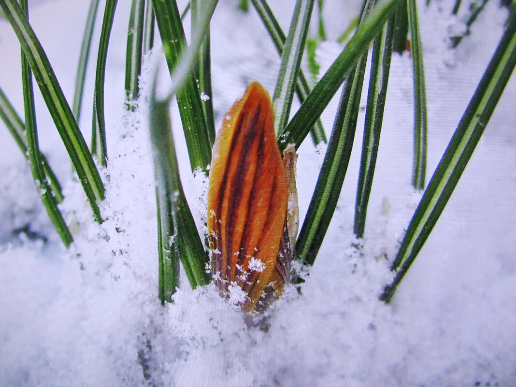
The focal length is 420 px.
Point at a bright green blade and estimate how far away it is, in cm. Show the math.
Location: (373, 121)
Edges: (357, 236), (393, 15)
Size in the image = sqrt((393 - 357)^2 + (236 - 15)^2) = 224 px
Real size ≈ 3.3 cm
Depth = focal length * real size / size in the image = 420 * 3.3 / 224 = 6.2 cm
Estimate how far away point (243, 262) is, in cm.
5.3
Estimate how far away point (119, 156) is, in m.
0.07
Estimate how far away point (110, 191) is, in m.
0.07
